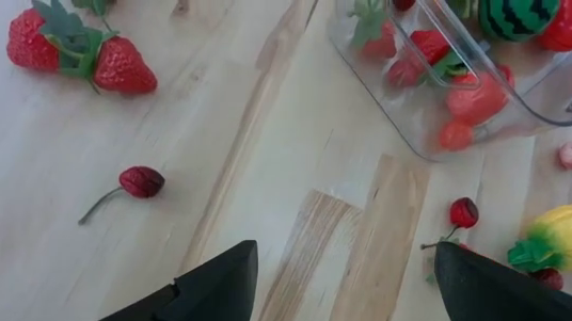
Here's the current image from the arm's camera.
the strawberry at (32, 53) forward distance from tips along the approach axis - 10.7 cm
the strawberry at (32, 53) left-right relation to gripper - Left
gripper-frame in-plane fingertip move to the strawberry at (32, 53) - 16.7 cm to the left, 6.5 cm up
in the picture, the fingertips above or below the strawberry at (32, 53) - Below
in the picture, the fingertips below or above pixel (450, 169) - Below
